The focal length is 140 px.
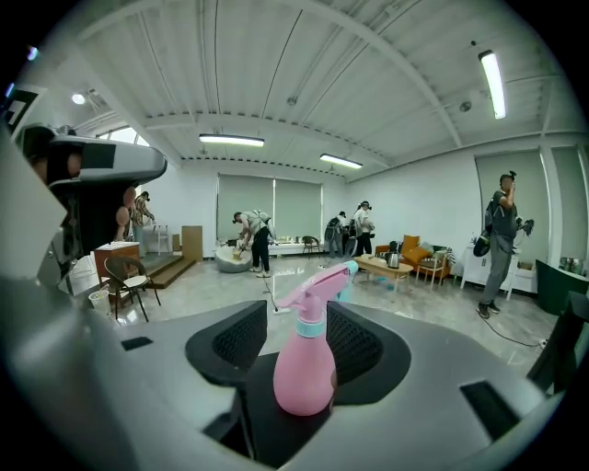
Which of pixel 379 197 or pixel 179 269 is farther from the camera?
pixel 379 197

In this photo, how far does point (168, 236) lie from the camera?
9.877 feet

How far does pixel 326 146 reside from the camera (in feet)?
9.69

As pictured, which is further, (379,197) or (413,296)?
(379,197)

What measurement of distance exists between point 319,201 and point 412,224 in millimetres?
3047

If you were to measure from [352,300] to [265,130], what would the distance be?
307.3cm

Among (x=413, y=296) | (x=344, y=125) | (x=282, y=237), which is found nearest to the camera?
(x=413, y=296)

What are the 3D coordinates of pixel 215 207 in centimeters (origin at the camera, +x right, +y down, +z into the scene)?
(-225.4, -77.5, 364.4)

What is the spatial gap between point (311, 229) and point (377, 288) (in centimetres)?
317.6

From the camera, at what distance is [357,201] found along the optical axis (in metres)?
4.63

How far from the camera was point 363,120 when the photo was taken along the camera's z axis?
6.183 feet

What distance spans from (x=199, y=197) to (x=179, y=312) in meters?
3.26

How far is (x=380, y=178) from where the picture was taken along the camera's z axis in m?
3.69

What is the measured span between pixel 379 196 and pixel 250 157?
3969mm

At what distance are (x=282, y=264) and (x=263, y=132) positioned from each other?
3.11 metres

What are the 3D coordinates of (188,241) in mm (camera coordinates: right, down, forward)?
(-2902, 193, 3262)

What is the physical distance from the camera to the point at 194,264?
3.09m

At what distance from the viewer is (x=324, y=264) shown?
360.7 centimetres

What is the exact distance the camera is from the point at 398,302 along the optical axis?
1.56 m

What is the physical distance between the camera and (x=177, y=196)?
3.17 m

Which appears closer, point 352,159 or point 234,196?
point 352,159

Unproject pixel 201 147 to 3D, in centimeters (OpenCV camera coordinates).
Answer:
(-225.6, -210.0, 266.6)

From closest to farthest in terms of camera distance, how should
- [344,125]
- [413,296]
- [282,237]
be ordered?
1. [413,296]
2. [344,125]
3. [282,237]
